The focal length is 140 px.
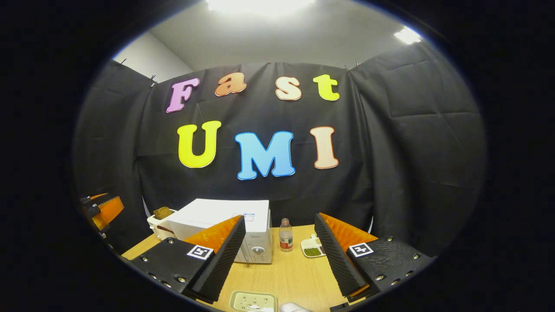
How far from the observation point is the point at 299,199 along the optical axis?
79.7cm

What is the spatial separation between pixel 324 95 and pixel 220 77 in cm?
80.1

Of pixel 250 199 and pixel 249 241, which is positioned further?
pixel 250 199

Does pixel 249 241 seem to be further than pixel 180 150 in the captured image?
No

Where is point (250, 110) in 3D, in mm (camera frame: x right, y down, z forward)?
(-177, -352, 821)

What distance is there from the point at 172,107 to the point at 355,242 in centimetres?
122.0

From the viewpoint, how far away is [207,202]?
581 mm

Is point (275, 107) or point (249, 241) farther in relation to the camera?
point (275, 107)

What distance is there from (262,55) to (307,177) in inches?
51.36

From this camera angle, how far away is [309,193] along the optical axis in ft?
2.628

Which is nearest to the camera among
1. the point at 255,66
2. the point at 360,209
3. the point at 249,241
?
the point at 249,241

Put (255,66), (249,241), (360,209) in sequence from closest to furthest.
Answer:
1. (249,241)
2. (360,209)
3. (255,66)

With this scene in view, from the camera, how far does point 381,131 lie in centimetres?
72.0

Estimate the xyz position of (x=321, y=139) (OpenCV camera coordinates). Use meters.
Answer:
(0.272, -0.142, 0.840)

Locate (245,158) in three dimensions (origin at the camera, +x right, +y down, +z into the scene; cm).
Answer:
(-19.3, -0.5, 79.6)

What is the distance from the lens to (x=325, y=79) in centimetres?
91.4

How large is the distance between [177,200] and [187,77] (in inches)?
43.86

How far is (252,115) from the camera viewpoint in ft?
2.688

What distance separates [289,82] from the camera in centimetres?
87.8

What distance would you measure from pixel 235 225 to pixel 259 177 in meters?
0.685

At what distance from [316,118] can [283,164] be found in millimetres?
408

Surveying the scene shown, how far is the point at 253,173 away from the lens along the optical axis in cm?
79.4

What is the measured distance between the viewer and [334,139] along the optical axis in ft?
2.792
